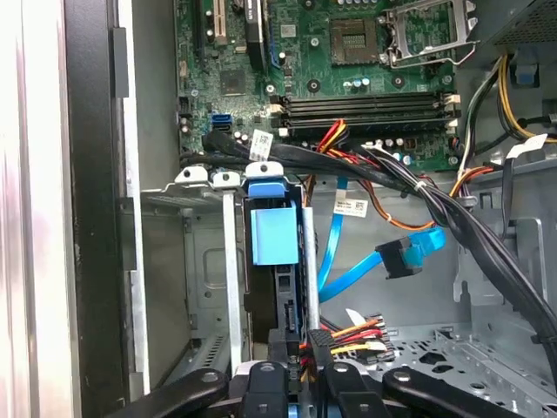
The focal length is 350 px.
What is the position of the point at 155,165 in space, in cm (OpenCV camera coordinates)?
(-8.0, -3.1, 22.8)

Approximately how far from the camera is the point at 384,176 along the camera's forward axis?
247mm

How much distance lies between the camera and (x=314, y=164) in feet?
0.77

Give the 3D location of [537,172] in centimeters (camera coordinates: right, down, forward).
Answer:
(16.1, -2.5, 21.1)

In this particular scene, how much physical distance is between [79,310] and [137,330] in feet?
0.08

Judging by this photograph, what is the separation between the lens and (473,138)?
300 mm

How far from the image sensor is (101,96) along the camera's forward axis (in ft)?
0.48

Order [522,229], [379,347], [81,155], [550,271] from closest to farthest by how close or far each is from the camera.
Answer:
[81,155] → [379,347] → [550,271] → [522,229]

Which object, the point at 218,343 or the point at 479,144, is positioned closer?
the point at 218,343

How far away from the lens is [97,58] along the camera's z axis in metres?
0.15

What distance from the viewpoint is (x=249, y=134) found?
30.3 centimetres

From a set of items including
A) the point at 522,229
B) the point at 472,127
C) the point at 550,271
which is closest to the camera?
the point at 550,271

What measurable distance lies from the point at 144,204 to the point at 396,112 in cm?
22.1

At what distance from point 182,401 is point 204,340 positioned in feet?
0.76

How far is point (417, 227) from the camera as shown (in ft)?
0.97

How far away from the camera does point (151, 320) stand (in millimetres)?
213

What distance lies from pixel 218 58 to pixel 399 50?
0.16 m

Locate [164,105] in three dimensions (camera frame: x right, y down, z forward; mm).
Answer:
(-85, -81, 260)

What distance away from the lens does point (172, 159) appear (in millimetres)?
275

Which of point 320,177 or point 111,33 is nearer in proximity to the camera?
point 111,33

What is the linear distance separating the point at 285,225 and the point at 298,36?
0.719 ft

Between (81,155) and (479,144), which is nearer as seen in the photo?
(81,155)

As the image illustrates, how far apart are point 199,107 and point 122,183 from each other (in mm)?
173
